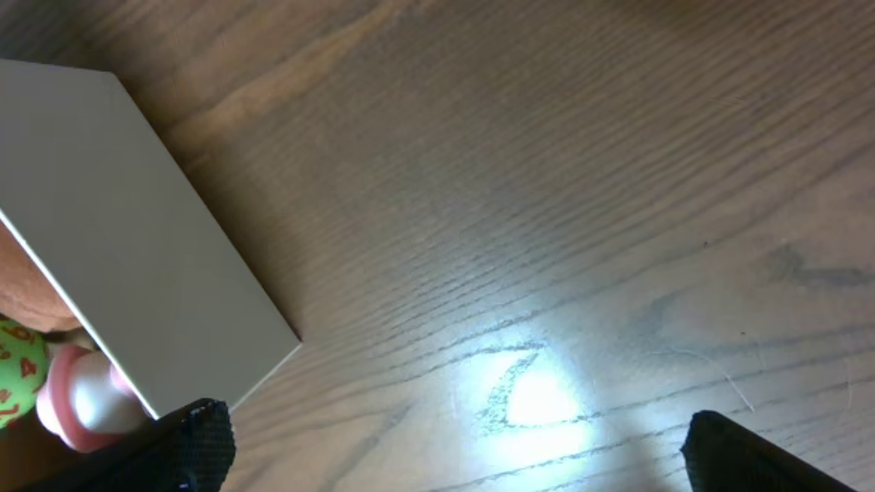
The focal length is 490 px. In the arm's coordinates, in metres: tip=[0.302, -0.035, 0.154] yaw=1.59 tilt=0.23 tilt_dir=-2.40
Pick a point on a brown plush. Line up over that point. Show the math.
Brown plush: at (20, 292)
Spot straight below the gripper: (505, 253)
Error right in the image ≈ -0.213 m
Error up in the image ≈ -0.010 m
Image right, in the arm's axes = (cos(yaw), sin(yaw)) = (cos(1.59), sin(1.59)) = (-0.019, 1.000)
Image up, in the arm's axes = (-sin(yaw), cos(yaw)) = (-1.000, -0.019)
Move = error right × image right + error up × image up = -0.213 × (-0.019, 1.000) + (-0.010) × (-1.000, -0.019) = (0.014, -0.213) m
Goal = tip + move = (0.302, -0.035) + (0.014, -0.213) = (0.316, -0.248) m
Distance to move = √(0.014² + (-0.213)²) = 0.213 m
Already lined up (within 0.02 m)? 0.213 ≥ 0.02, so no
